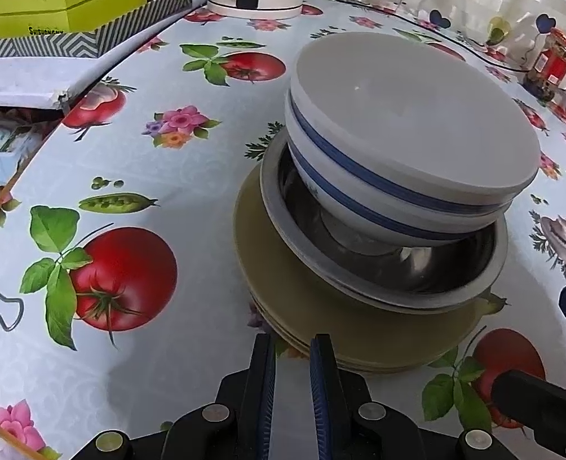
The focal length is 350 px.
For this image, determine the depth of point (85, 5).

12.1 in.

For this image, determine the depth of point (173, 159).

9.4 in.

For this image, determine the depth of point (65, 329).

6.2 in.

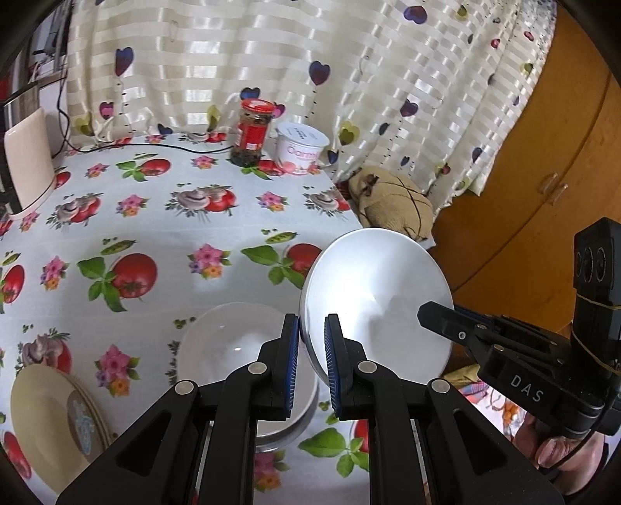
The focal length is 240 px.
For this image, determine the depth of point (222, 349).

6.7 in.

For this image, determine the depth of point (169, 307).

9.3 in.

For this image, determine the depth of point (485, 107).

20.3 in.

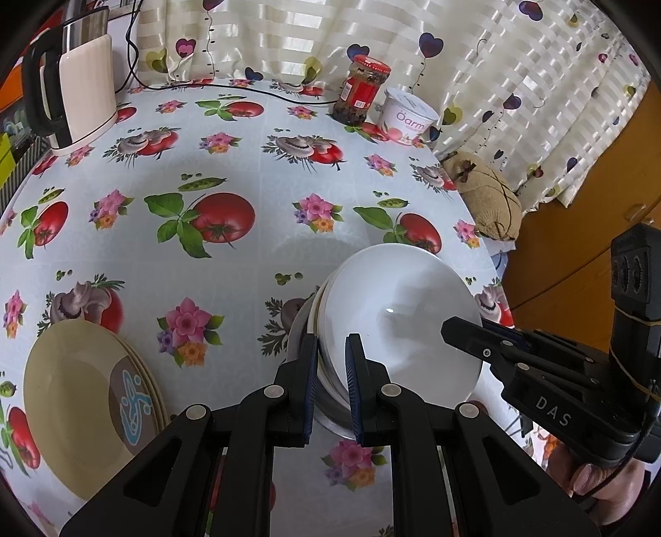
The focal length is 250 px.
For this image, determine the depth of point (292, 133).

13.5 in.

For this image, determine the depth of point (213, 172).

10.3 in.

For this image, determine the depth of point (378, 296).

6.5 in.

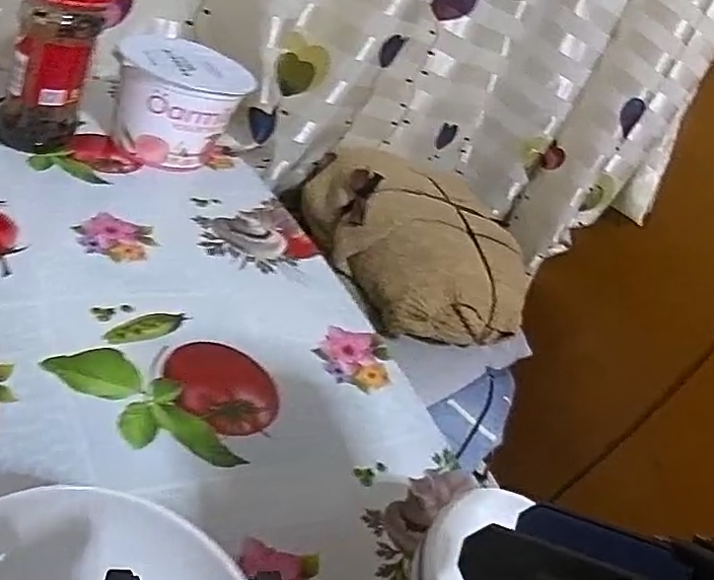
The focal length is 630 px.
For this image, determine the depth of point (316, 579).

10.6 in.

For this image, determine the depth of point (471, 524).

10.5 in.

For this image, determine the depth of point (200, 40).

23.2 in.

